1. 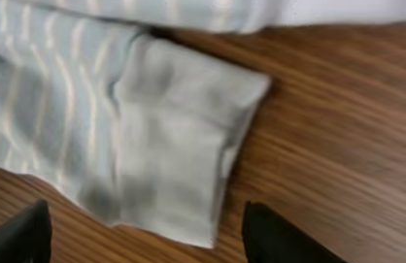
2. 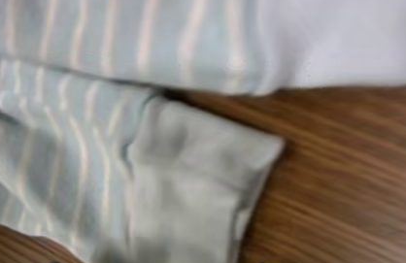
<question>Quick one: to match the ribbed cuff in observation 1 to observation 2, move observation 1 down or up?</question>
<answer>down</answer>
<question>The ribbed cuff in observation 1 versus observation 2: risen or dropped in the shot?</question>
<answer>risen</answer>
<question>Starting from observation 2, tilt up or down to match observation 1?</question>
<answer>down</answer>
